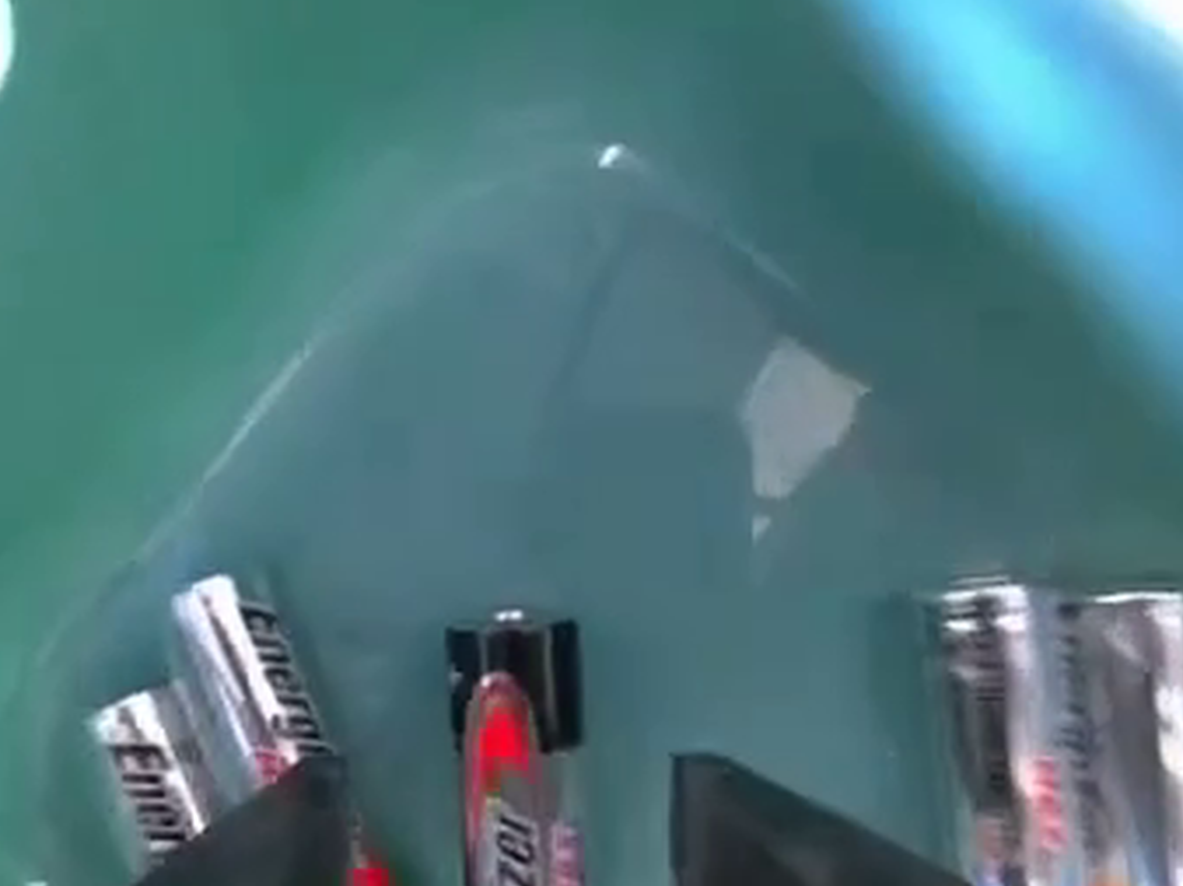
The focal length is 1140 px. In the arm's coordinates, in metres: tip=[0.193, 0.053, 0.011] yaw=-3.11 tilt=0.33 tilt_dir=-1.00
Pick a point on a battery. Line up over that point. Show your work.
Battery: at (519, 845)
Going straight down, the gripper lands at: (537, 788)
Offset right in the image ≈ -0.002 m
Offset up in the image ≈ -0.006 m
Image right, in the arm's axes = (cos(yaw), sin(yaw)) = (cos(-3.11), sin(-3.11)) = (-1.000, -0.032)
Image up, in the arm's axes = (-sin(yaw), cos(yaw)) = (0.032, -1.000)
Move = offset right · image right + offset up · image up = -0.002 · (-1.000, -0.032) + (-0.006) · (0.032, -1.000) = (0.002, 0.006) m
Goal = tip + move = (0.193, 0.053) + (0.002, 0.006) = (0.195, 0.059) m
Length of the move = √(0.002² + 0.006²) = 0.006 m
Lined up before the move (within 0.02 m)? 0.006 < 0.02, so yes
